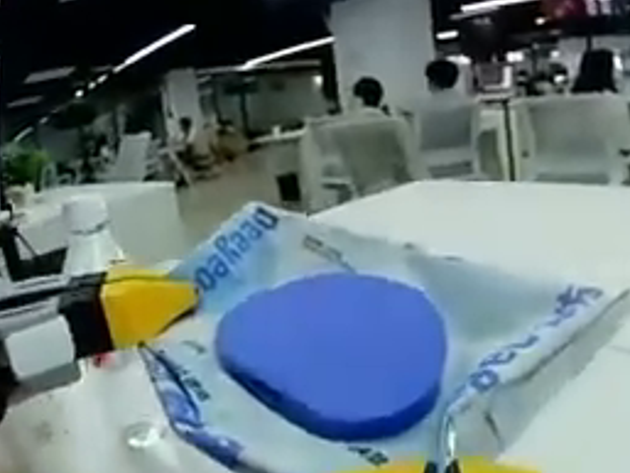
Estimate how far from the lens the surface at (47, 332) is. 20.3 centimeters
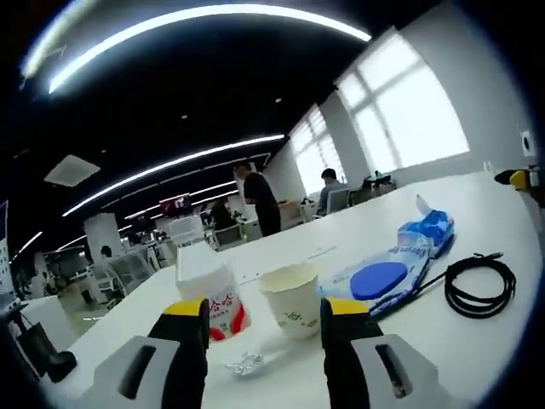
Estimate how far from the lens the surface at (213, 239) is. 279.0 centimeters
